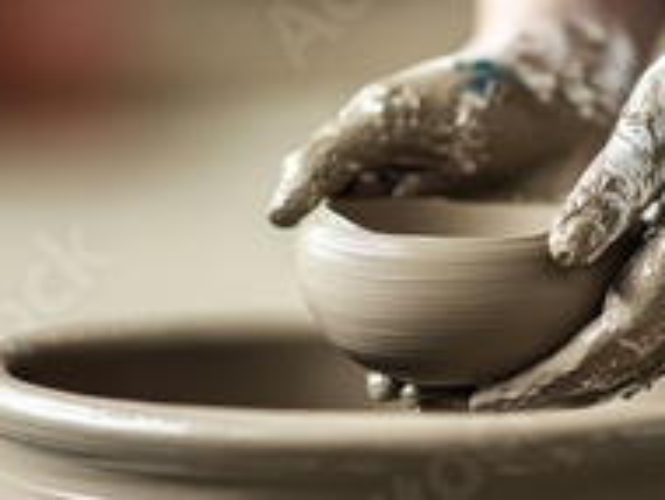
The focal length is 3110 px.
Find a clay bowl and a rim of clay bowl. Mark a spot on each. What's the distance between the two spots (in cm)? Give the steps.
Clay bowl: at (442, 288), depth: about 114.3 cm
Rim of clay bowl: at (330, 431), depth: about 105.1 cm
Gap across the image: about 6.1 cm
Depth gap = 114.3 - 105.1 = 9.2 cm
Total distance = sqrt(gap across the image^2 + depth gap^2) = sqrt(6.1^2 + 9.2^2) = 11.0 cm
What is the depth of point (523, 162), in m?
1.39
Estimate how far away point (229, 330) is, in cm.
129.4
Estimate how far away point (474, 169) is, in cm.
136.9
